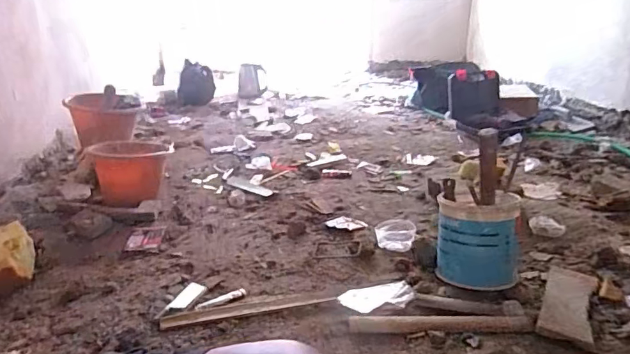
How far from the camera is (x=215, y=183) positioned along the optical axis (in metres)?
1.658

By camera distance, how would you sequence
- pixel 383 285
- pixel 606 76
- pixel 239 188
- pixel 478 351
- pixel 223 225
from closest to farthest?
pixel 478 351, pixel 383 285, pixel 223 225, pixel 239 188, pixel 606 76

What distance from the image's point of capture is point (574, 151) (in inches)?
75.60

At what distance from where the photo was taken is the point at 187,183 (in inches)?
64.77

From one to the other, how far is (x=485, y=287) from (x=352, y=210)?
1.697ft

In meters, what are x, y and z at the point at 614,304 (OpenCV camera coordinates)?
(0.615, 0.261, 0.969)

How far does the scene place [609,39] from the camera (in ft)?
7.406

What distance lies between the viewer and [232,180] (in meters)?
1.645

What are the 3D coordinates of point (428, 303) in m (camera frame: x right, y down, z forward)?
(0.236, 0.262, 0.982)

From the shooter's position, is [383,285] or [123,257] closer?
[383,285]

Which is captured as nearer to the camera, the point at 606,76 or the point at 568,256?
the point at 568,256

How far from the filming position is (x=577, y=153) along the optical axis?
190.8 cm

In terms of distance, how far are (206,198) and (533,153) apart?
4.228 feet

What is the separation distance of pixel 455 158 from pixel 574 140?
1.775 feet

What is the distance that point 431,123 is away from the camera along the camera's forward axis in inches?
92.91

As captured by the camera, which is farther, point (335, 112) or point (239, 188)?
point (335, 112)

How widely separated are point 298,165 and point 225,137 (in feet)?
1.711

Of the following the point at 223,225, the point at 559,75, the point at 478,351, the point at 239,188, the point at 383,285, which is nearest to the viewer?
the point at 478,351

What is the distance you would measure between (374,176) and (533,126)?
0.934 m

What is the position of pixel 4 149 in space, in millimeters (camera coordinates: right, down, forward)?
(-976, -87, 1484)

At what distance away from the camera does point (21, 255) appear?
1.059m

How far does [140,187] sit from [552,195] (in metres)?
1.291

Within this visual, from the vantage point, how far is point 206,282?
1063 mm
